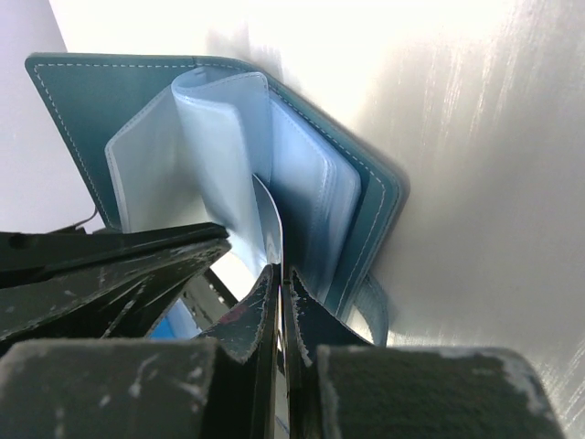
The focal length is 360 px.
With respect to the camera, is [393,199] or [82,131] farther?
[82,131]

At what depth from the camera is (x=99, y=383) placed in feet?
0.10

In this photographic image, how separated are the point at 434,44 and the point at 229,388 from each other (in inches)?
3.03

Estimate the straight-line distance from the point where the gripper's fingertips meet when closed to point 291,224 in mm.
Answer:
20

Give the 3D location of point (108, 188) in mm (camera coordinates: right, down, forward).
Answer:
(-87, -16, 169)

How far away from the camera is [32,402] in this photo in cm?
3.0

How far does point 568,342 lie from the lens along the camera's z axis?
0.08 meters

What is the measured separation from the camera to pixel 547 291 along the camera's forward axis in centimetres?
7.6

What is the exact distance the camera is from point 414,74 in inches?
3.23

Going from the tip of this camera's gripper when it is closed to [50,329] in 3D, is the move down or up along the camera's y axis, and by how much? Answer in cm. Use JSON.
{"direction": "down", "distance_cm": 2.5}

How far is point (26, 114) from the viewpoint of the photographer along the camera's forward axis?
58.1 centimetres

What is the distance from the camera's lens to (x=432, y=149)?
0.282 ft

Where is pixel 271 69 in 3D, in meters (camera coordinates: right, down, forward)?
(-0.007, -0.055, 0.127)

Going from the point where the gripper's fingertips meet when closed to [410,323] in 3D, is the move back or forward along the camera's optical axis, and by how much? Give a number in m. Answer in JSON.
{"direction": "back", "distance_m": 0.032}

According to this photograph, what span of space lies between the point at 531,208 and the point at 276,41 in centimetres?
9.2

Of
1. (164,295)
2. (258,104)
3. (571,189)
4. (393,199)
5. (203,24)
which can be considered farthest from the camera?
(164,295)

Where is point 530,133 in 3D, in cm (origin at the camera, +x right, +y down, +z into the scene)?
(4.5, -1.7, 6.7)

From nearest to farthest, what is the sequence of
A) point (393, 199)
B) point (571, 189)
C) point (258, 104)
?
1. point (571, 189)
2. point (393, 199)
3. point (258, 104)

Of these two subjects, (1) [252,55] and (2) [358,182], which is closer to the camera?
(2) [358,182]

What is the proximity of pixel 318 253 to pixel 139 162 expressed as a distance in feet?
0.27

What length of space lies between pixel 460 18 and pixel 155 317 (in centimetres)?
17.5

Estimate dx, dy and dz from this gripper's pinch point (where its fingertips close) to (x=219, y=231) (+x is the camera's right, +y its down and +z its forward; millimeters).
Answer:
(-30, -16, 18)

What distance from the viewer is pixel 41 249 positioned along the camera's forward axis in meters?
0.14

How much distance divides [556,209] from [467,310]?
0.124 feet

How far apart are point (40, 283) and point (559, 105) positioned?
6.55 inches

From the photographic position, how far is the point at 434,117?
0.270 feet

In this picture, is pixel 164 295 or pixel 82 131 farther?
pixel 164 295
